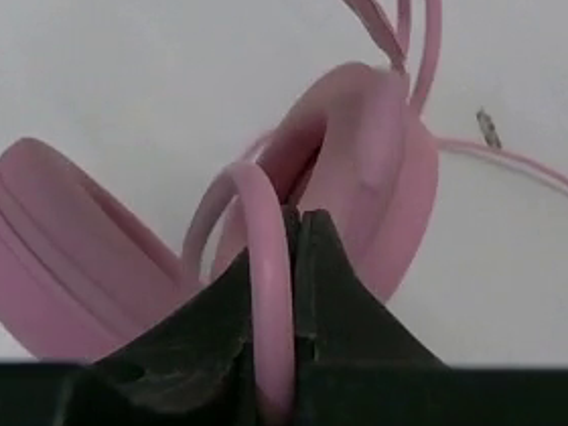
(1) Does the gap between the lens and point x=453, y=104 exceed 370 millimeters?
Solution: Yes.
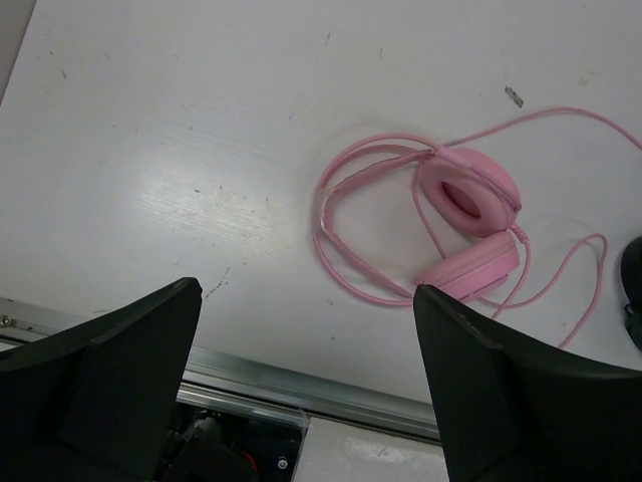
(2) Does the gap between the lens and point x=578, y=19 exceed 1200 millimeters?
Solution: No.
